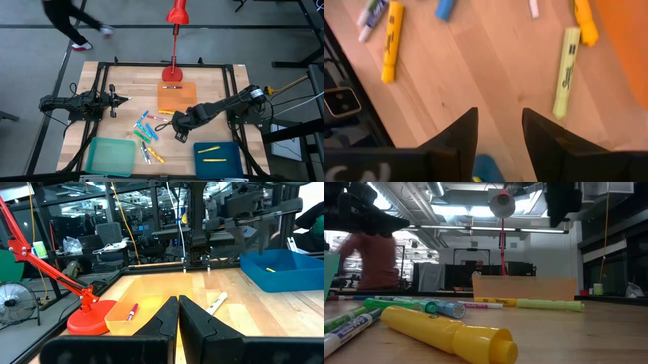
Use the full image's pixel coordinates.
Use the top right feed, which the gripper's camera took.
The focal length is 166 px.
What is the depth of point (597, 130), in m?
0.236
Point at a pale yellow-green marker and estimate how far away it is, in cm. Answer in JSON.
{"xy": [566, 72], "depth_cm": 21.6}
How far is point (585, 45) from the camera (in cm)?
22.0
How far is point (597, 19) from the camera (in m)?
0.213
